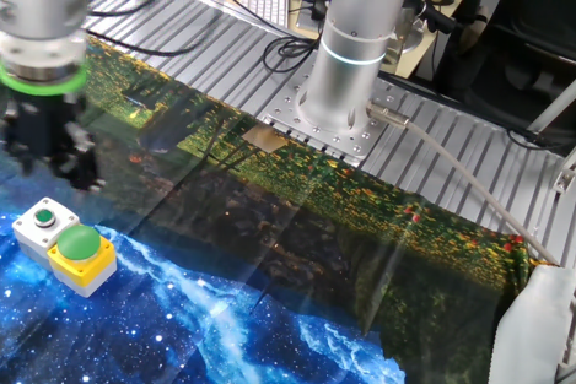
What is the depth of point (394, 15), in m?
0.960
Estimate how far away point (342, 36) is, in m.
0.989
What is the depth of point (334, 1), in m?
0.977
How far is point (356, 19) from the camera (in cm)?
95.3
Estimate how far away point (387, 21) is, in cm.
95.9
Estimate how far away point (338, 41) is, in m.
1.001
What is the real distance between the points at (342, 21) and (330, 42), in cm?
5.2
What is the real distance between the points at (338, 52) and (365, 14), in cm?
9.2
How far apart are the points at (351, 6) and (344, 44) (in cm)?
7.2
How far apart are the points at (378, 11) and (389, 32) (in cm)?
6.5
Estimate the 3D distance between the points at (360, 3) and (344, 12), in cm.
3.6
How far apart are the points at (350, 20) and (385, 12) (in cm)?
5.8
